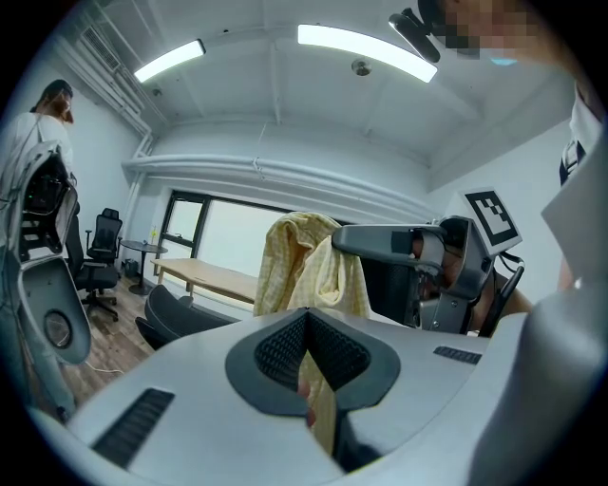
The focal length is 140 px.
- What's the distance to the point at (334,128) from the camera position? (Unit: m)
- Approx. 2.143 metres.
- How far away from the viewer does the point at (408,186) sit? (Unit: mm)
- Approx. 2118 millimetres.
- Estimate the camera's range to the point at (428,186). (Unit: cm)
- Approx. 214.9 centimetres.
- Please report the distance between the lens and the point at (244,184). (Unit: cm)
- Approx. 207.2 centimetres.
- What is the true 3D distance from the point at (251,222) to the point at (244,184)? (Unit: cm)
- Approx. 65.2 centimetres.
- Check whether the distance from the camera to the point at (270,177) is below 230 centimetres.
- Yes.
